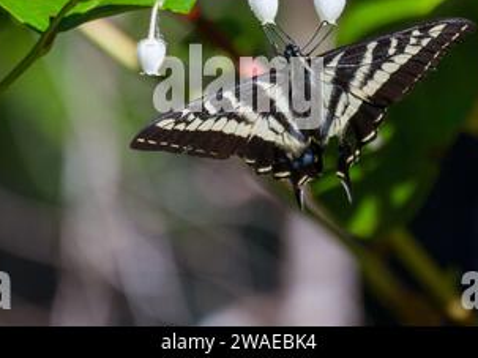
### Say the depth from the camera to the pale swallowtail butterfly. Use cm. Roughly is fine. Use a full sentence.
From the lens, the pale swallowtail butterfly is about 45 cm away.

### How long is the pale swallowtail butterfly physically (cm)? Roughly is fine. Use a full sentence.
The real-world length of the pale swallowtail butterfly comes to approximately 8 cm.

